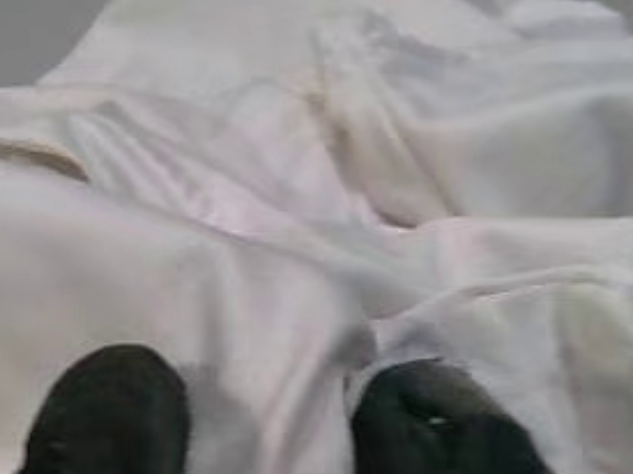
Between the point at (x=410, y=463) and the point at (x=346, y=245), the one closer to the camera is the point at (x=410, y=463).
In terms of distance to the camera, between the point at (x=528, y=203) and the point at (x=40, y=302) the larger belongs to the point at (x=528, y=203).
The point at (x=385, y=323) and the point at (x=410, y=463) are 3.8cm apart.
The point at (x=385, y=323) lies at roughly 11.2cm from the camera.
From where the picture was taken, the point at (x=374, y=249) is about 13.5cm away.
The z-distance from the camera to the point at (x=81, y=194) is 12.6cm.
